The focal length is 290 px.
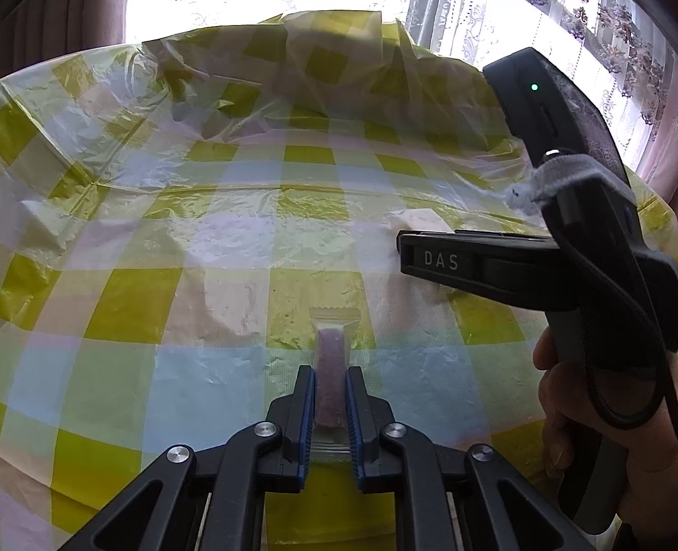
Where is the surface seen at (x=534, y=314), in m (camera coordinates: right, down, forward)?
(0.154, 0.027, 0.184)

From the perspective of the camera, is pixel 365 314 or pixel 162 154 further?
pixel 162 154

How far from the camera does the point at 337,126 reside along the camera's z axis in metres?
0.380

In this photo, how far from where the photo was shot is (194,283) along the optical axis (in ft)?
0.503

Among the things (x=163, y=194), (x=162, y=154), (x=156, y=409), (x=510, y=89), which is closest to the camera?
(x=510, y=89)

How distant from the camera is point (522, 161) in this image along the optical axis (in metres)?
0.388

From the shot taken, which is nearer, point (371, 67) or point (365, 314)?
point (365, 314)

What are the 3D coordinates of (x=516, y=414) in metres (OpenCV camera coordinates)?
(0.102, 0.076, 0.125)

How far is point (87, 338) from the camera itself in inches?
4.42

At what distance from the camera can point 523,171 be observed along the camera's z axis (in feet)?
1.236

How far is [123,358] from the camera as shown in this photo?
0.367ft

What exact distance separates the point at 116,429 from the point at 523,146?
2.034 feet

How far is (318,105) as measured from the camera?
379 mm

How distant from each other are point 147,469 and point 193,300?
0.107 meters

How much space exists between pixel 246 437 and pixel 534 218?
15.74 inches

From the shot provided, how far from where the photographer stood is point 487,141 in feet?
1.357

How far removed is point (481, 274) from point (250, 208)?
0.180 metres

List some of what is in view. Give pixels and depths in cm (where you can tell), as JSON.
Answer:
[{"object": "reddish-brown snack bar", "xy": [330, 350], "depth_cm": 12.4}, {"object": "checked tablecloth", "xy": [147, 240], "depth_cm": 17.2}, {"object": "packet", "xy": [425, 219]}]
